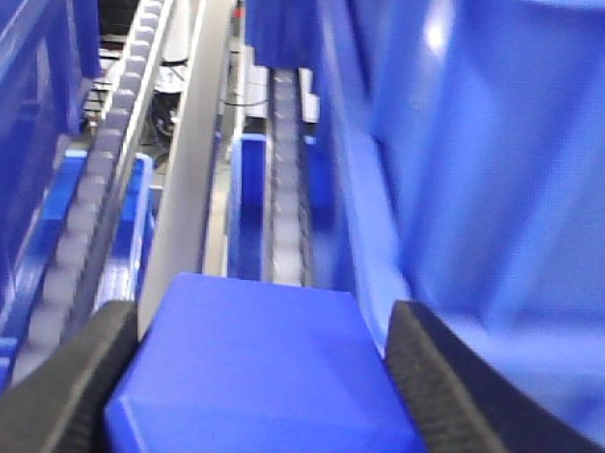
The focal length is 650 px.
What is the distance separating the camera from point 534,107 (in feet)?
0.672

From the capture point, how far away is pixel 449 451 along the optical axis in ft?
0.276

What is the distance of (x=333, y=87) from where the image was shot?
414 mm

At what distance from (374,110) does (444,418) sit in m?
0.276

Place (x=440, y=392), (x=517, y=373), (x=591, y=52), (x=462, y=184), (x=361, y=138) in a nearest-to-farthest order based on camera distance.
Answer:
1. (x=440, y=392)
2. (x=591, y=52)
3. (x=462, y=184)
4. (x=517, y=373)
5. (x=361, y=138)

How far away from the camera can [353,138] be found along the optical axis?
36.1 centimetres

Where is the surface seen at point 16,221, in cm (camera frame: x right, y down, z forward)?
(-19.8, -0.4, 44.6)

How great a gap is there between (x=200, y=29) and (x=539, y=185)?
0.580m

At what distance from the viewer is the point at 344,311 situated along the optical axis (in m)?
0.128

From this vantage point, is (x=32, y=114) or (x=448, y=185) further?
(x=32, y=114)

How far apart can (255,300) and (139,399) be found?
0.036 metres

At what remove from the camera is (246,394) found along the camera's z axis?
0.303 ft

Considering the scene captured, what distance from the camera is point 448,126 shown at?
0.786ft

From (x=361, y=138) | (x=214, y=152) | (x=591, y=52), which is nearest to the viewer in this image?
(x=591, y=52)

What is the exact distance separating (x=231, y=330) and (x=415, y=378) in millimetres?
31

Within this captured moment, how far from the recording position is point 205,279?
0.438ft

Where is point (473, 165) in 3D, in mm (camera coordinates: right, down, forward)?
(58, -21, 223)

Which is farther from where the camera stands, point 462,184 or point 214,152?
point 214,152

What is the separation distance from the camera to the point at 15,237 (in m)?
0.448

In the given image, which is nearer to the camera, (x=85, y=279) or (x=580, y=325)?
(x=580, y=325)

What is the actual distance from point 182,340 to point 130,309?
11 mm

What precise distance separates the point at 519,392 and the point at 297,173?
516 mm

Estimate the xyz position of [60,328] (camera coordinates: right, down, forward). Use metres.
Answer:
(-0.164, 0.069, 0.442)
